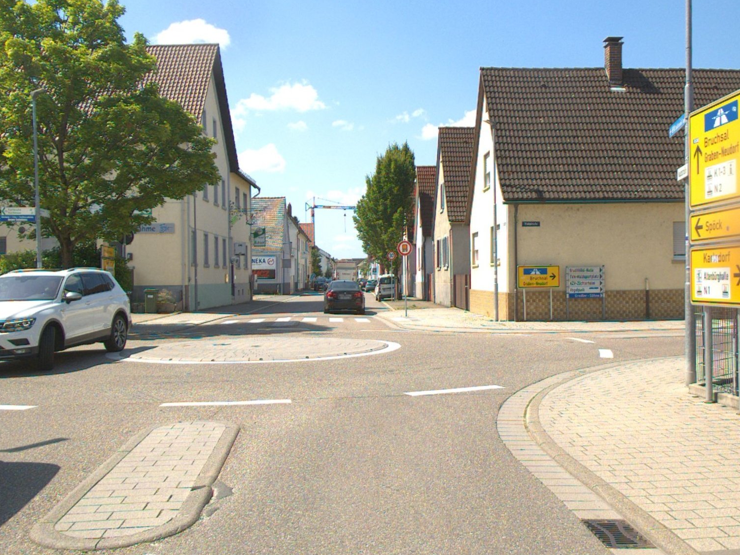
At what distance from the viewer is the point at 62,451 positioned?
731cm

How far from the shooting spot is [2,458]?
709 centimetres

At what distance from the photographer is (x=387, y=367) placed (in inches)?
513

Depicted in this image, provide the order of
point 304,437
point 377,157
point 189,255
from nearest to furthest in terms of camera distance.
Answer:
point 304,437, point 189,255, point 377,157

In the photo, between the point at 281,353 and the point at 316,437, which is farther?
the point at 281,353

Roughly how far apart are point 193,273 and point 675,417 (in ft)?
112

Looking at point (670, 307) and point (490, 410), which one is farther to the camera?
point (670, 307)

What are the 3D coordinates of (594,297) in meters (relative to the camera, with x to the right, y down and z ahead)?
(7.36, 0.63, 25.79)

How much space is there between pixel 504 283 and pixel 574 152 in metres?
5.04

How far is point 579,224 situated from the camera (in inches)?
1025

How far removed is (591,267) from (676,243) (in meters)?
3.13

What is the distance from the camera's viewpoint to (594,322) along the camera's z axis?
24.8m

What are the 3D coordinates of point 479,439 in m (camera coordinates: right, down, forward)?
(1.05, 1.48, 7.58)

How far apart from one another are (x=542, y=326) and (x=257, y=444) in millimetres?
17225

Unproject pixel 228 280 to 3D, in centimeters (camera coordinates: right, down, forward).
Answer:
(-854, 18, 4848)

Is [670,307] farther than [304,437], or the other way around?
[670,307]

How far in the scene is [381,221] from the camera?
174 feet

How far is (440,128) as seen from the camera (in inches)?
1716

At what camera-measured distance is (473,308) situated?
109ft

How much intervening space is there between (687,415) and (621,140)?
830 inches

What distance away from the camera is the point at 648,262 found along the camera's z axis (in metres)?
26.2

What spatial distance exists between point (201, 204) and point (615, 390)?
112 feet

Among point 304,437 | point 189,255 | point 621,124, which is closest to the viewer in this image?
point 304,437
